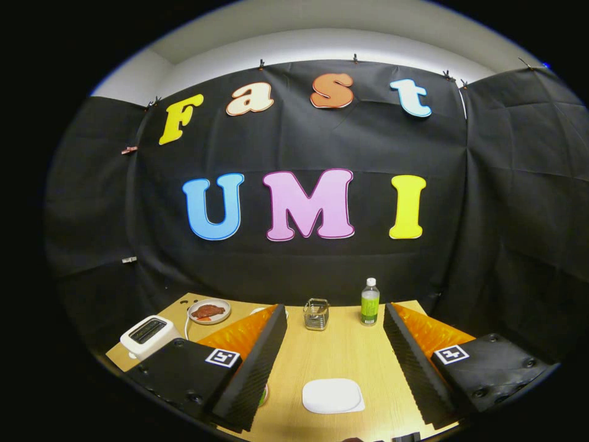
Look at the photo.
Estimate how far from the lens the green-labelled bottle near column 370, row 302 is. -> Approx. 53.5 cm.
Tell me how far it is between the light wooden table near column 343, row 350 and the green-labelled bottle near column 370, row 302. -> Approx. 19.4 cm.
Check the photo: how much farther is pixel column 219, row 269 than pixel column 407, row 253? -> Approx. 14.1 cm.
Are the camera and the light wooden table near column 343, row 350 separated by more than 30 cm? Return a boolean. -> True
